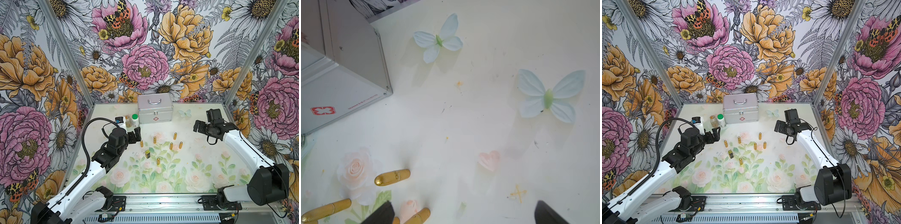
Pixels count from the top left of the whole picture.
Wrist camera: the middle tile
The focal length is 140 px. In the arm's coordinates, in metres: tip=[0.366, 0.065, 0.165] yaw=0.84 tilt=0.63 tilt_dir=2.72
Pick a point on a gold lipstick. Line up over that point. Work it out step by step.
Gold lipstick: pixel (414, 223)
Where the gripper would land: (484, 170)
Error right in the image ≈ -0.098 m
Error up in the image ≈ -0.068 m
Image right, in the arm's axes = (cos(yaw), sin(yaw)) = (cos(0.84), sin(0.84)) = (0.667, 0.745)
Image up, in the arm's axes = (-sin(yaw), cos(yaw)) = (-0.745, 0.667)
Move = error right × image right + error up × image up = -0.098 × (0.667, 0.745) + (-0.068) × (-0.745, 0.667) = (-0.015, -0.118) m
New position = tip + move = (0.366, 0.065) + (-0.015, -0.118) = (0.351, -0.053) m
Length of the move = √((-0.015)² + (-0.118)²) = 0.119 m
Lined up before moving (within 0.02 m)? 0.119 ≥ 0.02, so no
